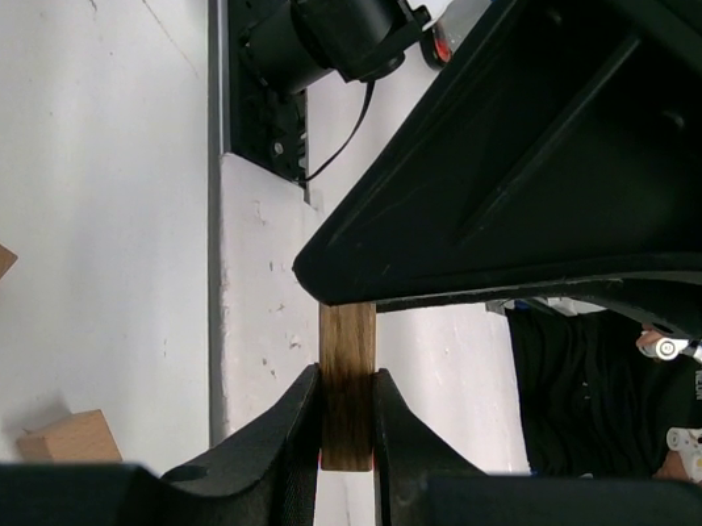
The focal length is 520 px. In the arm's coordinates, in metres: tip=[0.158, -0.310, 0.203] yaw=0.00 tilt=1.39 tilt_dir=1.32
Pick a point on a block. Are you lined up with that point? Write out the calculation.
Block: pixel (82, 437)
Where the gripper would land, going straight down: (347, 376)
Error right in the image ~ 0.003 m
Error up in the image ~ -0.004 m
Image right, in the arm's axes = (cos(yaw), sin(yaw)) = (cos(0.00), sin(0.00)) = (1.000, 0.000)
Image up, in the arm's axes = (-sin(yaw), cos(yaw)) = (0.000, 1.000)
Move = error right * image right + error up * image up = 0.003 * (1.000, 0.000) + (-0.004) * (0.000, 1.000) = (0.003, -0.004) m
New position = tip + move = (0.158, -0.310) + (0.003, -0.004) = (0.161, -0.314) m
Distance to move = sqrt(0.003**2 + (-0.004)**2) = 0.005 m
Lined up (within 0.02 m)? 0.005 < 0.02, so yes
